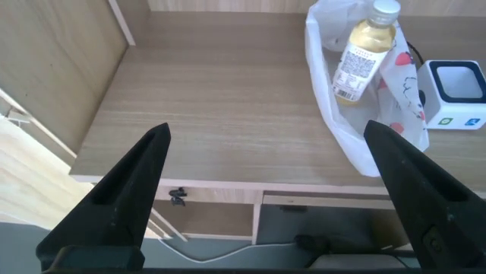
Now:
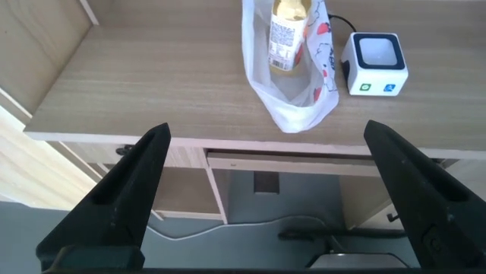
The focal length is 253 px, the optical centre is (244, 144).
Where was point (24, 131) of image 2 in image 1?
[70, 174]
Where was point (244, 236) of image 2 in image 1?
[273, 258]
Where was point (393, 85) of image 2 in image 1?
[477, 119]
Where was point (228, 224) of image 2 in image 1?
[256, 244]
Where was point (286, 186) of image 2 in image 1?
hidden
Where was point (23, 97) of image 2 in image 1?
[66, 134]
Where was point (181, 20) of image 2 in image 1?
[223, 39]
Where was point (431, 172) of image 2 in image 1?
on the gripper
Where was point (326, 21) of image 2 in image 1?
[407, 51]
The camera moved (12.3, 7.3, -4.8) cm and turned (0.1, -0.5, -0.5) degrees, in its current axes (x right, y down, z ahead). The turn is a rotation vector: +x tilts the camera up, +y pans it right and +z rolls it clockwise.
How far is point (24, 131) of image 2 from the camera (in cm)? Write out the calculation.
In image 1: (70, 174)
Lens distortion: small
Corrected for the turn = (70, 174) rotated by (-0.1, 0.5, 0.5) degrees = (73, 173)
Parallax in x = 73 − 24 = 49 px
Pixels from centre = 73 − 244 = -171 px
Depth = (focal length × move right − pixels from centre × move ahead) / parallax = (253 × 12.3 − (-171) × (-4.8)) / 49 = (3111.9 − 820.8) / 49 = 2291.1 / 49 = 46.8 cm
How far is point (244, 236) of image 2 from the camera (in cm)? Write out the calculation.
In image 1: (273, 258)
Lens distortion: small
Corrected for the turn = (273, 258) rotated by (-0.1, 0.5, 0.5) degrees = (274, 259)
Parallax in x = 274 − 244 = 30 px
Pixels from centre = 274 − 244 = 30 px
Depth = (focal length × move right − pixels from centre × move ahead) / parallax = (253 × 12.3 − 30 × (-4.8)) / 30 = (3111.9 − (-144)) / 30 = 3255.9 / 30 = 108.5 cm
